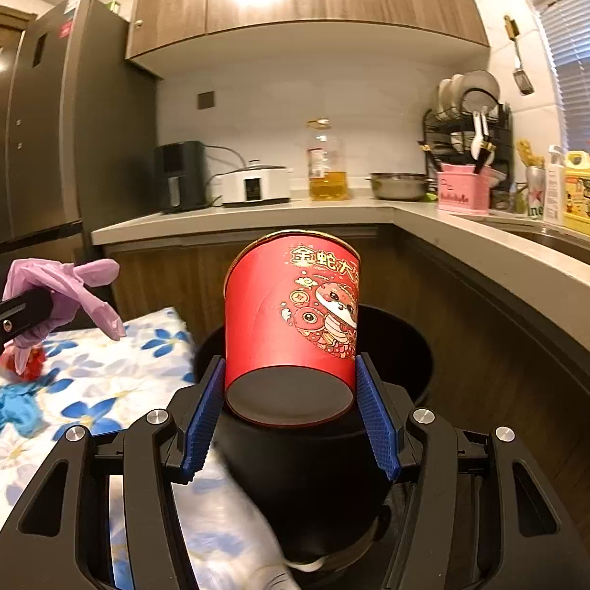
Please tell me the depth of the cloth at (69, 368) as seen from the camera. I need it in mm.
341 millimeters

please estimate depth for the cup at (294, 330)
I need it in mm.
105 millimeters

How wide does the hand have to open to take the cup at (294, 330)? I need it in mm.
55 millimeters

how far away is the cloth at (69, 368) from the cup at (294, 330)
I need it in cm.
42.9 centimeters

